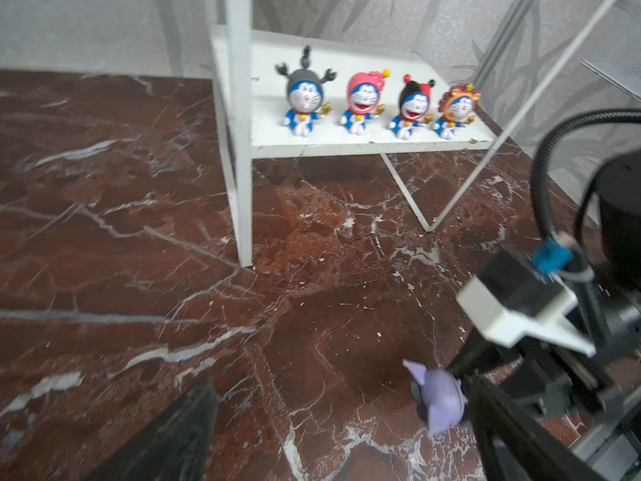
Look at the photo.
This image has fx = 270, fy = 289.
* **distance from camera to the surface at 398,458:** 25.3 cm
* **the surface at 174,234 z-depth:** 34.4 cm
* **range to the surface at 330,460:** 24.5 cm
